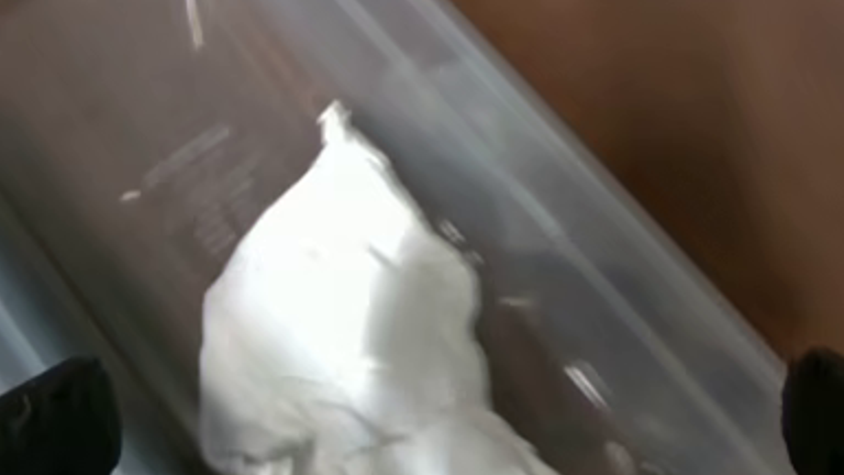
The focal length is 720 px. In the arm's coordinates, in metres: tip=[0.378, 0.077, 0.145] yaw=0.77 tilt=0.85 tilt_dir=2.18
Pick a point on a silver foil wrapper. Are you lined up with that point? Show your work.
Silver foil wrapper: pixel (343, 368)
Spot straight below the gripper: (362, 408)
Offset right in the picture ~ -0.006 m
Offset up in the picture ~ 0.011 m
Picture right, in the arm's axes = (cos(yaw), sin(yaw)) = (cos(0.77), sin(0.77)) = (0.718, 0.696)
Picture up, in the arm's axes = (-sin(yaw), cos(yaw)) = (-0.696, 0.718)
Move = offset right * picture right + offset up * picture up = -0.006 * (0.718, 0.696) + 0.011 * (-0.696, 0.718) = (-0.012, 0.004) m
New position = tip + move = (0.378, 0.077) + (-0.012, 0.004) = (0.366, 0.081) m
Length of the move = sqrt((-0.012)**2 + 0.004**2) = 0.013 m
Lined up (within 0.02 m)? 0.013 < 0.02, so yes
